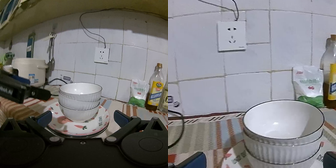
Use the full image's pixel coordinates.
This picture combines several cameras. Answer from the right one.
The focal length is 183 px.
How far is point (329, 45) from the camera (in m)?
0.609
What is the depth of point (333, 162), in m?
0.124
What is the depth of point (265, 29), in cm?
54.1
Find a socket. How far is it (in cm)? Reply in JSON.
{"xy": [232, 36], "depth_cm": 51.9}
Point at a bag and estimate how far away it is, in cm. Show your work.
Pixel: (308, 87)
Endpoints: (293, 88), (322, 86)
Span in pixels = √((322 − 293)² + (88 − 86)²) = 29 px
Real span ≈ 10.2 cm
Distance from the camera = focal length × real span ÷ span in pixels = 183 × 10.2 ÷ 29 = 64.4 cm
